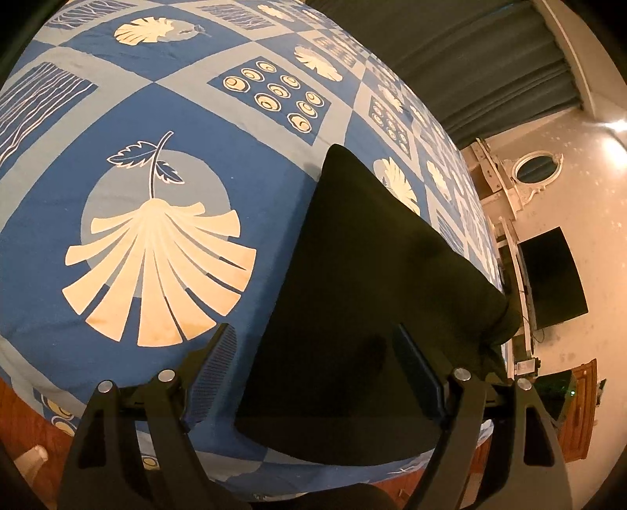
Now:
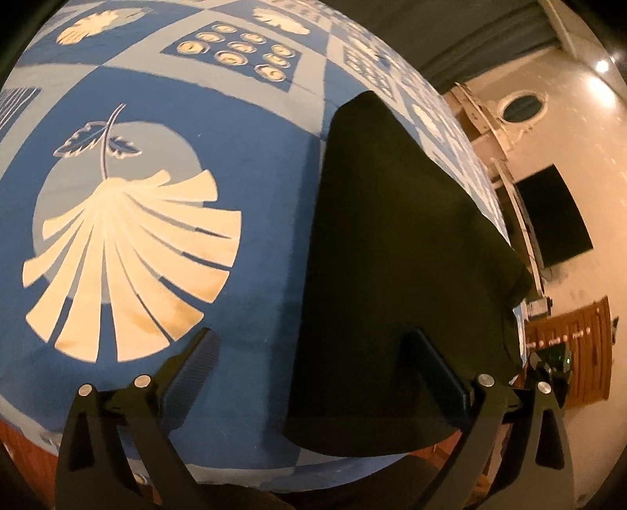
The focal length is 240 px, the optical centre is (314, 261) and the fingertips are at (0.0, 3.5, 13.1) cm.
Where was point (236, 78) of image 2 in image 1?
[269, 125]
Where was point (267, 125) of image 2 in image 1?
[287, 177]
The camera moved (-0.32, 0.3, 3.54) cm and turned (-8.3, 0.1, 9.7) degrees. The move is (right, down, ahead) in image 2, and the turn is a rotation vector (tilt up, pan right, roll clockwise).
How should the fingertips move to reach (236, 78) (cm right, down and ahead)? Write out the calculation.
Same point in image 1: (269, 125)
Lens distortion: too large to triangulate
Depth by eye ~ 16.1 cm
Right of the camera ~ -7.0 cm
Down from the camera ~ -16.5 cm
Offset = (right, down, depth) - fingertips = (-7.0, -16.5, 16.1) - (0.0, 3.5, 13.1) = (-7.0, -20.0, 3.0) cm
If I closed now, would that point be between the fingertips? no
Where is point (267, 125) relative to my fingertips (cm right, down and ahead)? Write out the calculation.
Same point in image 1: (287, 177)
Lens distortion: too large to triangulate
Depth by eye ~ 16.1 cm
Right of the camera ~ -3.6 cm
Down from the camera ~ -10.5 cm
Offset = (right, down, depth) - fingertips = (-3.6, -10.5, 16.1) - (0.0, 3.5, 13.1) = (-3.6, -14.0, 3.0) cm
If I closed now, would that point be between the fingertips? no
